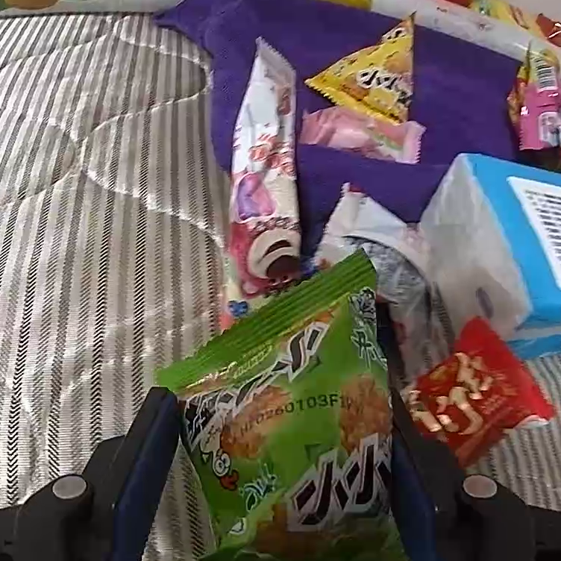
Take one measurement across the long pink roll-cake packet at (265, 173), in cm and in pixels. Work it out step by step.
Real span: about 2.7 cm
Endpoints: (229, 173), (296, 174)
Span in pixels = sqrt((296 - 229)^2 + (174 - 173)^2) = 67 px
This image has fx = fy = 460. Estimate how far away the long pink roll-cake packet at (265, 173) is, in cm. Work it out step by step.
Depth = focal length * real span / span in pixels = 460 * 2.7 / 67 = 18.5 cm
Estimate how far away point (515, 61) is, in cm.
37.9
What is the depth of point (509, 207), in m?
0.185
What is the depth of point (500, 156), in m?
0.311
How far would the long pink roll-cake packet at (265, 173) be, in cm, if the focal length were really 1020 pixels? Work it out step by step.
Depth = focal length * real span / span in pixels = 1020 * 2.7 / 67 = 41.1 cm
